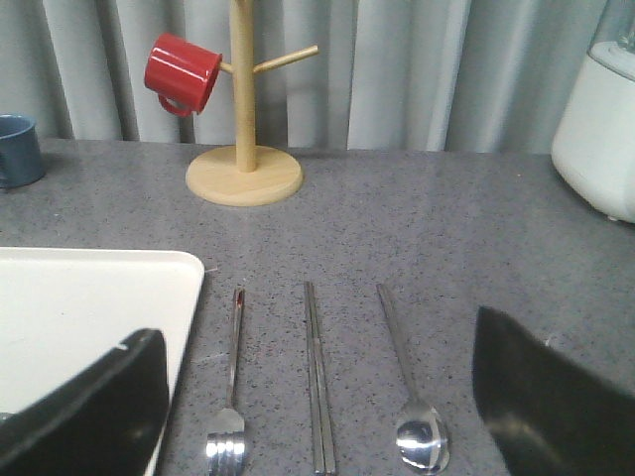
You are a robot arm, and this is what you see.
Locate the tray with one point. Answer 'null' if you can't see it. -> (89, 317)
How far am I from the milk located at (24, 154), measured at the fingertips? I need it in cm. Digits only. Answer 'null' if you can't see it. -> null
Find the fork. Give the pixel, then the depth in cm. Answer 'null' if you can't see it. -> (229, 397), 35.8 cm
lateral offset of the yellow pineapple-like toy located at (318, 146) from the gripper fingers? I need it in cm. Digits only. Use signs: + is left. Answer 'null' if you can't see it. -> null
